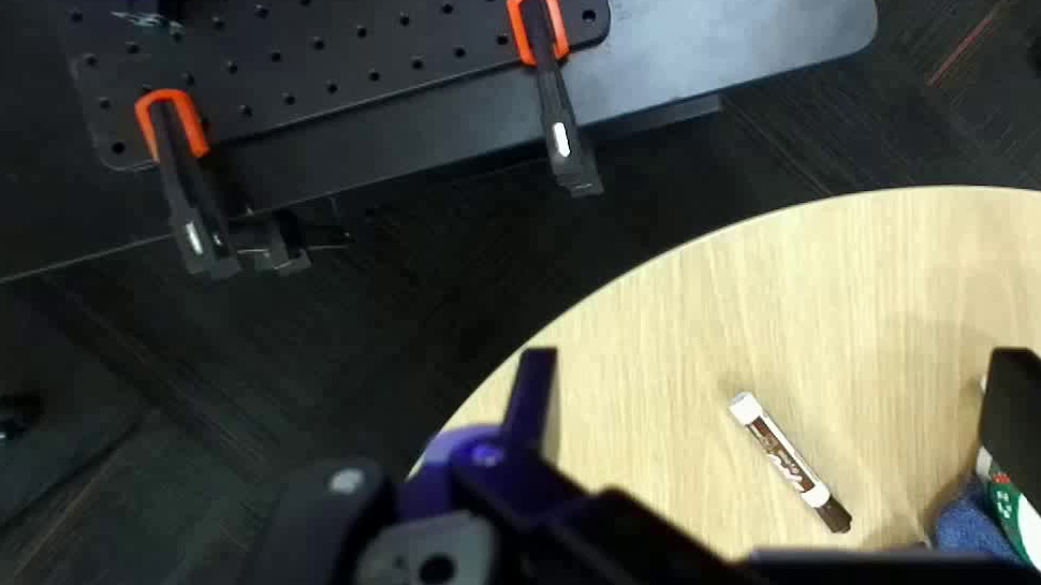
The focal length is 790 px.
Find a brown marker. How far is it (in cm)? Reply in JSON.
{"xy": [746, 410], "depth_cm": 53.2}
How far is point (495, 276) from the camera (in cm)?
127.3
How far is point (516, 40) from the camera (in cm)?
48.7
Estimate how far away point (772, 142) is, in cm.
128.2
